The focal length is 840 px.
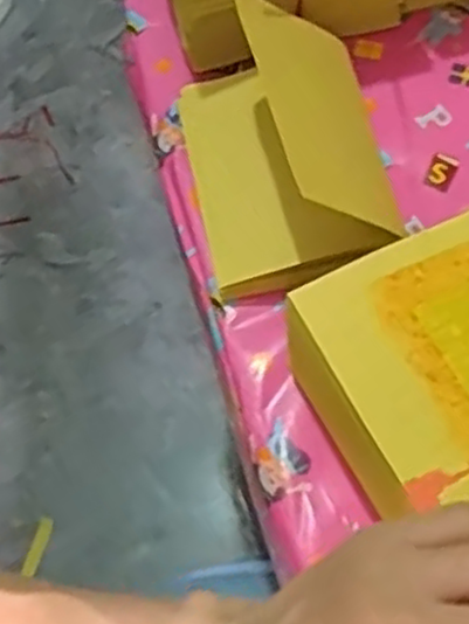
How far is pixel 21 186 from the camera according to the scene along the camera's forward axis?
1.474 meters

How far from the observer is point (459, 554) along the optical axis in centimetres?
25.4

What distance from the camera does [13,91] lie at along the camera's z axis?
5.118 ft

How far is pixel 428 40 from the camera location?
60.3 cm

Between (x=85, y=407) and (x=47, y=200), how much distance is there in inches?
15.33

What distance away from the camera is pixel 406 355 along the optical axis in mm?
421

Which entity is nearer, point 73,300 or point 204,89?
point 204,89

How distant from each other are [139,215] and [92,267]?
4.86 inches

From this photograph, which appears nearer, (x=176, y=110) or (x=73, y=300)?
(x=176, y=110)

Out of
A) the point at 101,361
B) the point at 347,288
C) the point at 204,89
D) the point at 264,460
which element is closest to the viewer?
the point at 347,288

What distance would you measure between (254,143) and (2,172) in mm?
1065

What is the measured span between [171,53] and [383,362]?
0.320m

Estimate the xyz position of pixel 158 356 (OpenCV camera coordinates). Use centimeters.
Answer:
(-11.7, 6.8, 131.3)

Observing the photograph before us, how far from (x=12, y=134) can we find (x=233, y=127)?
1.074 m

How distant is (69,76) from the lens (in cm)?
153.7

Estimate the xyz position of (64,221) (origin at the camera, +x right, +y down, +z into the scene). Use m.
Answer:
(-0.291, -0.158, 1.454)

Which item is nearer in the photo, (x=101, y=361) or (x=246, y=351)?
(x=246, y=351)

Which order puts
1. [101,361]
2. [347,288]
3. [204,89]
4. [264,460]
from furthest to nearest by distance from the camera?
1. [101,361]
2. [204,89]
3. [264,460]
4. [347,288]

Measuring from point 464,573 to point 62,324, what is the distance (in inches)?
45.08

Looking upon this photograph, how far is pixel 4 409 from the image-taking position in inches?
51.42

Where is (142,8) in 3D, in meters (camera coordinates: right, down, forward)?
(-0.071, -0.231, 0.626)

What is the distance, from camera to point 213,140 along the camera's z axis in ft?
1.841

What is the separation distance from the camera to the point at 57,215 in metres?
1.458
